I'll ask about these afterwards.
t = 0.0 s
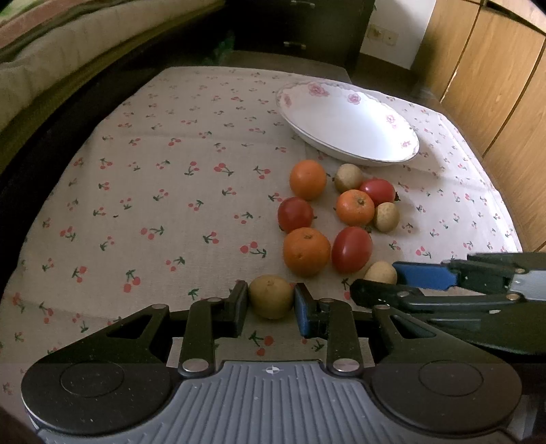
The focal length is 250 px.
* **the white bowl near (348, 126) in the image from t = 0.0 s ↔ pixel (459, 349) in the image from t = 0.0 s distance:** 309 mm
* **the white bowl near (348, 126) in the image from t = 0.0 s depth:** 308 mm
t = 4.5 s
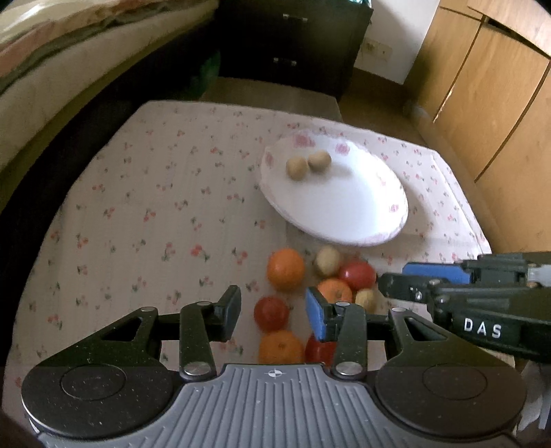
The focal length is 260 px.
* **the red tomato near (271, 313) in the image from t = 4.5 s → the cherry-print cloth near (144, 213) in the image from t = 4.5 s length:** 161 mm
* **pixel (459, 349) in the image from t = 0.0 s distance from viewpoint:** 55 mm
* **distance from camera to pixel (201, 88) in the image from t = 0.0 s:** 336 mm
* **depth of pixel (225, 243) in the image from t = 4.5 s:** 242 mm
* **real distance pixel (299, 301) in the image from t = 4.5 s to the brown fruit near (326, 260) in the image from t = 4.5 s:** 45 mm
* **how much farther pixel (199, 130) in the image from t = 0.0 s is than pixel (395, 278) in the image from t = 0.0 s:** 90 mm
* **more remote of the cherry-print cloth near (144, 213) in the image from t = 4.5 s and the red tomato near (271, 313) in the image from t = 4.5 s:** The cherry-print cloth
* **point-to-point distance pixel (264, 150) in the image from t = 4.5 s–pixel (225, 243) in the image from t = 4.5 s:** 119 mm
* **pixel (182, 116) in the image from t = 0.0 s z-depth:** 279 mm
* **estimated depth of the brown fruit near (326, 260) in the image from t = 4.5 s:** 229 mm
